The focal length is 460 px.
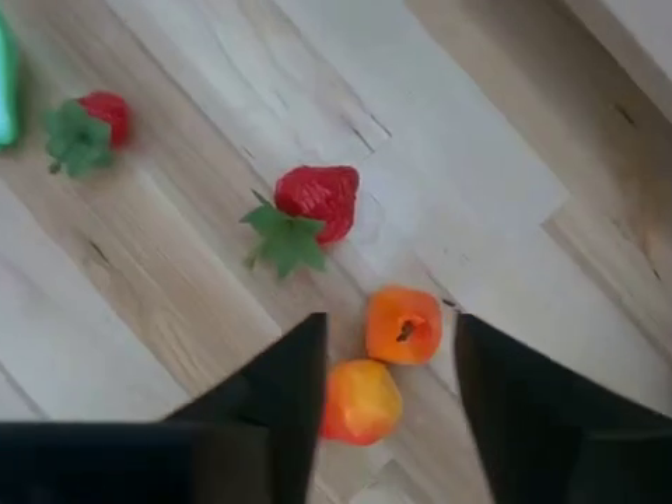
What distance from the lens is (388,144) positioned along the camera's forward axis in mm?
194

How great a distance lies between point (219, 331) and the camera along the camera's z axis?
183mm

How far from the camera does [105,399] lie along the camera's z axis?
0.178 m

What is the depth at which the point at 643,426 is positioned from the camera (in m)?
0.056

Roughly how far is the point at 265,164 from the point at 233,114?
0.025 m

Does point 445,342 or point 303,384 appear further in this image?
point 445,342

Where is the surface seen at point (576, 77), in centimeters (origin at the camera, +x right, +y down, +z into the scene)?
(10.8, -7.8, 20.1)

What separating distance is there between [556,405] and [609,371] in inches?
6.15

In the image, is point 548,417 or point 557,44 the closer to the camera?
point 548,417

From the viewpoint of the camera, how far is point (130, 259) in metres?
0.184

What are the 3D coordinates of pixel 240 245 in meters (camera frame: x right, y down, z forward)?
(-0.039, -0.002, 0.187)

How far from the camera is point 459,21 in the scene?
7.89 inches

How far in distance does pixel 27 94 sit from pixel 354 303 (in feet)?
0.513

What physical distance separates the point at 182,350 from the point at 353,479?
85 millimetres

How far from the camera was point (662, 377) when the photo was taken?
192mm

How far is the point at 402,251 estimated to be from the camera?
19.0 centimetres

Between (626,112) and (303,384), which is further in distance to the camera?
(626,112)

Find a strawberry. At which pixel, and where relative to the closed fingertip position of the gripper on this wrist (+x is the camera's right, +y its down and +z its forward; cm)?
[317, 198], offset (-2.0, -3.8, 5.3)
